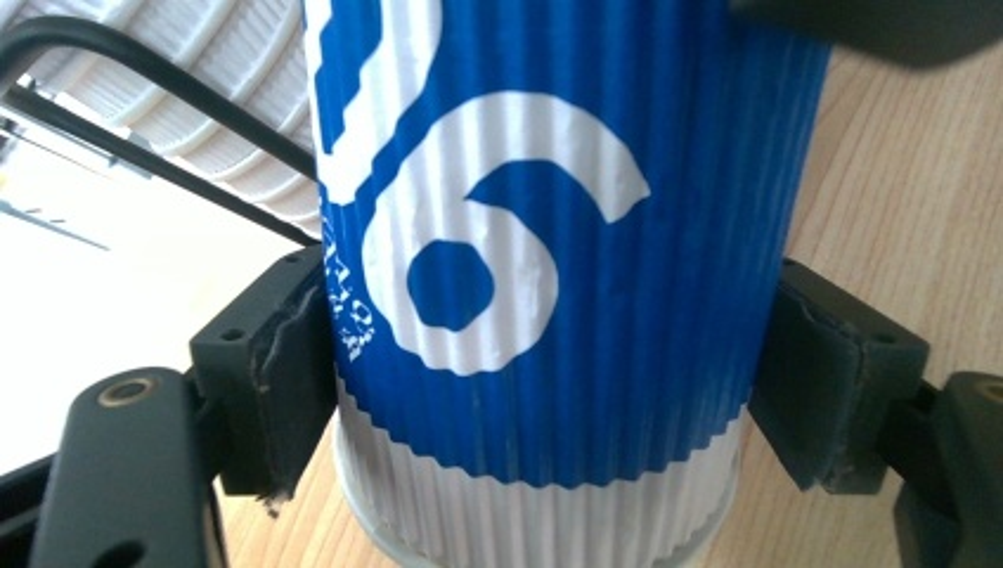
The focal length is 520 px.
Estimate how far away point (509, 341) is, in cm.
6.2
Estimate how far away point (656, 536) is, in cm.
7.6
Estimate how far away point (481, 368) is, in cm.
6.4
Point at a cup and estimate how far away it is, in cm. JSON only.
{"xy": [557, 237], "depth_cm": 5.7}
